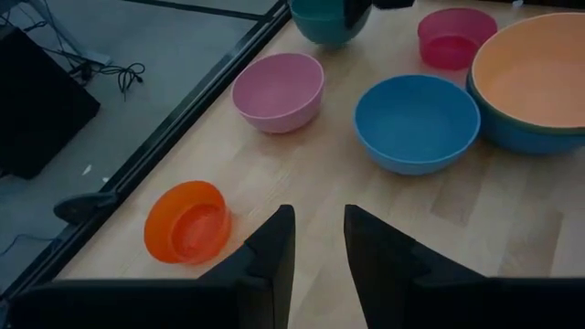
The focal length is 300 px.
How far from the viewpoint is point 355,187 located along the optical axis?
1.369 ft

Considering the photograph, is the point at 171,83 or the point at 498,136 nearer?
the point at 498,136

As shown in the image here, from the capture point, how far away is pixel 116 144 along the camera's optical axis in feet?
5.72

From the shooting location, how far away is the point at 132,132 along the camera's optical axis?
1776 mm

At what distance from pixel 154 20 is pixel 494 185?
283.8cm

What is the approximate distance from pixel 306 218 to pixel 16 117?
1.96 metres

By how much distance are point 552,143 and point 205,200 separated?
45.2cm

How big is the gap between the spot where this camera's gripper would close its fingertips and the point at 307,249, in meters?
0.29

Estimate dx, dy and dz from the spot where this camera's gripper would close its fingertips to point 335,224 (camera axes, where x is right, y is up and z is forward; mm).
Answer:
(45, -57, 286)

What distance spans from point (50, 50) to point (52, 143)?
0.99 meters

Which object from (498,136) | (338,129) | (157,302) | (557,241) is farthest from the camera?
(338,129)

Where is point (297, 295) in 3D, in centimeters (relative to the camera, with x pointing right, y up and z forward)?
(0.3, -15.5, 35.8)

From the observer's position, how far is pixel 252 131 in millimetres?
519

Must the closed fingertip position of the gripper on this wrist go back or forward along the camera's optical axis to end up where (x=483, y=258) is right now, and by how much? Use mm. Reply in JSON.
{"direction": "forward", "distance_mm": 225}

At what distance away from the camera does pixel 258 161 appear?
48.0cm

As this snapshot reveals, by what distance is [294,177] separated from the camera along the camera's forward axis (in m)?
0.45

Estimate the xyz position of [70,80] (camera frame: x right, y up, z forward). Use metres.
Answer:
(-1.338, 0.518, 1.749)

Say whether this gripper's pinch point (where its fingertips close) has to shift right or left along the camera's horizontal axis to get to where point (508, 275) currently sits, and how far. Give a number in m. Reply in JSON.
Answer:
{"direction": "right", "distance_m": 0.225}

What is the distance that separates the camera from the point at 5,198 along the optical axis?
1.70 meters

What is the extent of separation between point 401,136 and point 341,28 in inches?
8.73

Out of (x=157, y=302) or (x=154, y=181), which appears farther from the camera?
(x=154, y=181)

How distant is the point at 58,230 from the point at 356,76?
1.69 meters

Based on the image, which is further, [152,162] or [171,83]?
[171,83]

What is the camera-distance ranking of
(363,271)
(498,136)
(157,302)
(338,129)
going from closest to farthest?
(157,302) → (363,271) → (498,136) → (338,129)

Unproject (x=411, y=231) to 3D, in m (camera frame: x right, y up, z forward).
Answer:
(0.146, -0.080, 0.368)

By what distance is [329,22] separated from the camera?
49.9 cm

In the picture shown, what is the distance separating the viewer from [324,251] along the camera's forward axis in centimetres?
37.9
